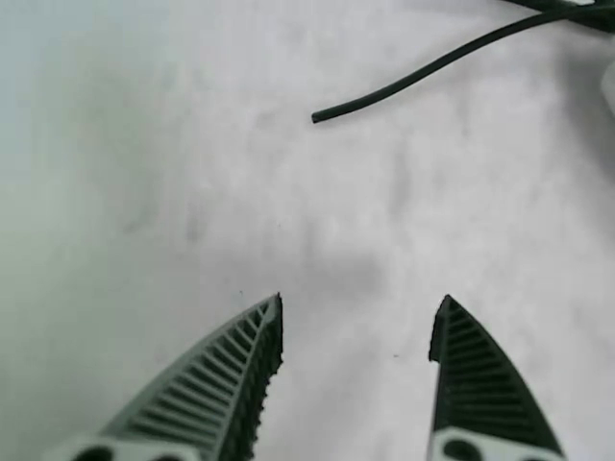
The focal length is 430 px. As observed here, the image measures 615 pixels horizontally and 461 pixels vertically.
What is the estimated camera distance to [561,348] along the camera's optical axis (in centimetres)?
14.2

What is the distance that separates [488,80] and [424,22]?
0.031m

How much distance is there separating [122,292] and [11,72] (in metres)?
0.109

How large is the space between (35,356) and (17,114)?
10.2cm

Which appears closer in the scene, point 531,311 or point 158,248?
point 531,311

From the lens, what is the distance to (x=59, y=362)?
0.174m

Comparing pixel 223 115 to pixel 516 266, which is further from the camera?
pixel 223 115

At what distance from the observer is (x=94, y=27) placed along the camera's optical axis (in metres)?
0.182

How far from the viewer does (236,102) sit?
0.553 feet

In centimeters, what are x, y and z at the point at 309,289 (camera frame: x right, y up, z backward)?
(0.1, -2.1, -15.8)

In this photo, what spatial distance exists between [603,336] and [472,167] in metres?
0.069

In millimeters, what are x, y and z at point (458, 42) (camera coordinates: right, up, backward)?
(54, 67, -155)

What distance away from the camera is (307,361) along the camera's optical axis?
0.514 ft

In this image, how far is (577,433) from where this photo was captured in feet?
0.457

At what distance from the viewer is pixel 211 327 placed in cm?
16.4

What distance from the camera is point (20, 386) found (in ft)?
0.578

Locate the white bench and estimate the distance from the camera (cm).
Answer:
[115, 192], 17.5 cm
